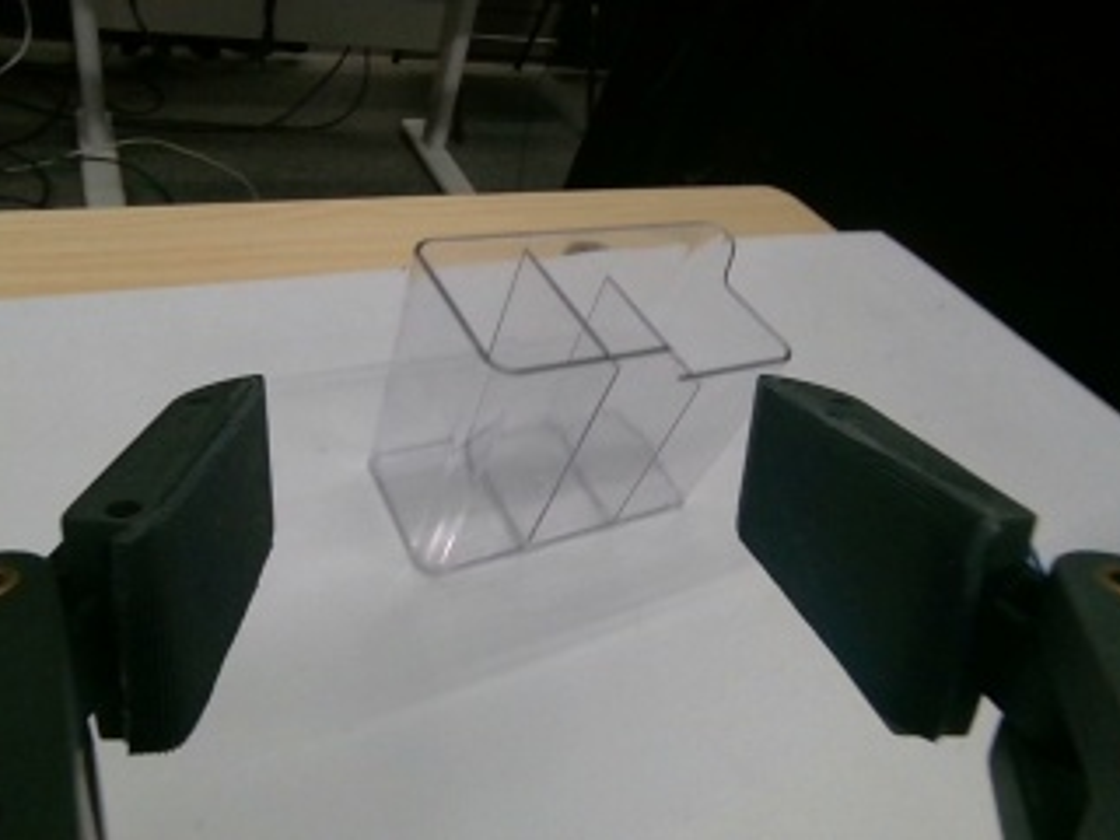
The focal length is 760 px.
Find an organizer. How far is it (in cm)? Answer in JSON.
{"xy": [512, 376], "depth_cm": 20.3}
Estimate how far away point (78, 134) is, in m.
1.520
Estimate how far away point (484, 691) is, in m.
0.247
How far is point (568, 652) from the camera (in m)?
0.264
